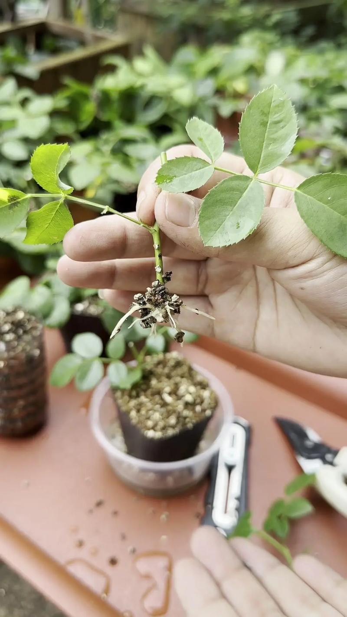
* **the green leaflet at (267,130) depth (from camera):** 299 mm
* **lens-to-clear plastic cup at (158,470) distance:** 456 mm
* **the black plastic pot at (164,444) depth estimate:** 443 mm
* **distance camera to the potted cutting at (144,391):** 473 mm
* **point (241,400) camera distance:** 555 mm
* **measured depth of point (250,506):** 474 mm
